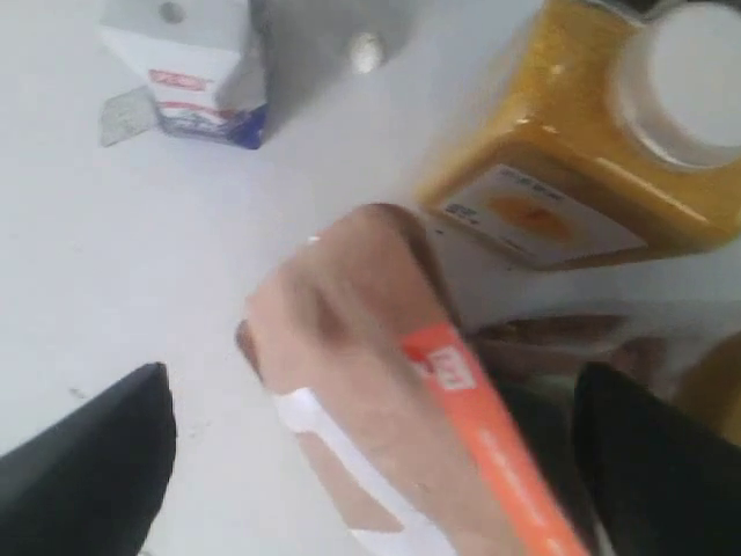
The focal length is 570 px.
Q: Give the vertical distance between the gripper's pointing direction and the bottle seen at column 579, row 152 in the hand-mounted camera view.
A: 4.0 cm up
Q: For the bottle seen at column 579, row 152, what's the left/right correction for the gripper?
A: 6.1 cm right
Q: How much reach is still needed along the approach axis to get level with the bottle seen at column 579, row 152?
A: 7.0 cm
